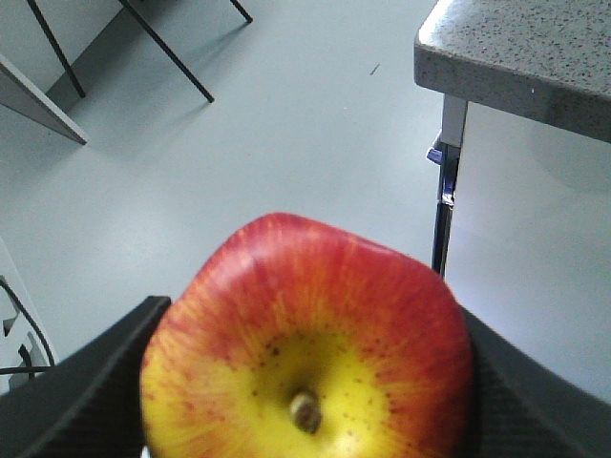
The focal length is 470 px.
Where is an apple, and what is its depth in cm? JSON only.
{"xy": [312, 343], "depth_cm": 8.8}
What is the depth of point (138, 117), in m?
1.54
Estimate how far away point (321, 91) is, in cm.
142.7
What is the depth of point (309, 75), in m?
1.47
